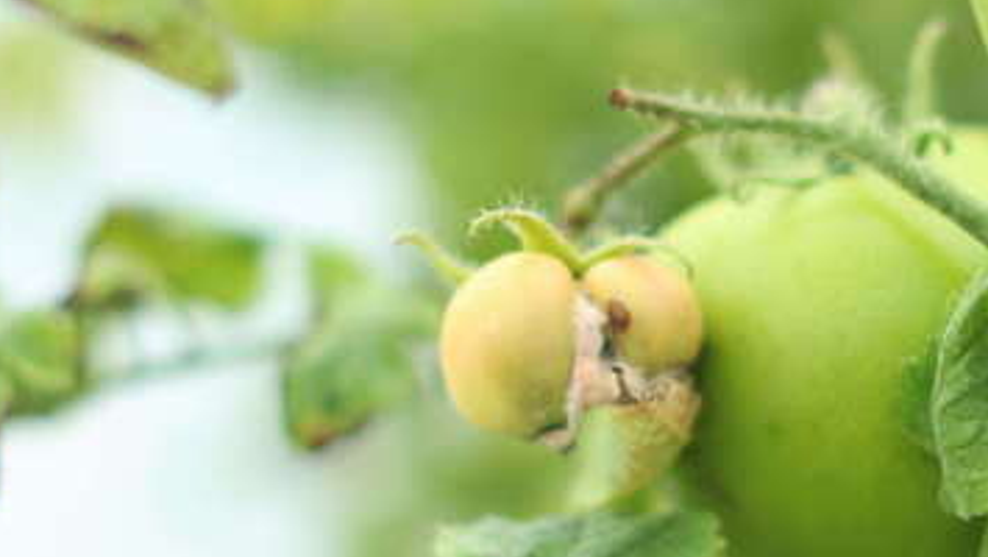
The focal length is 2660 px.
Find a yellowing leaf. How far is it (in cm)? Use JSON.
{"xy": [352, 352], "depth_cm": 50.2}
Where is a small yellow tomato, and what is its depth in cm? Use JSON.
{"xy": [510, 343], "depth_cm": 39.5}
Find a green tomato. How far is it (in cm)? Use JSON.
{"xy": [833, 377], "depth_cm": 41.3}
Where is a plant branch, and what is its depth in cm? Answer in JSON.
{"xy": [830, 140], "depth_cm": 40.8}
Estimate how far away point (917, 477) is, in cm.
41.5
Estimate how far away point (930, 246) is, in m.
0.41
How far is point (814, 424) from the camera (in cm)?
41.6
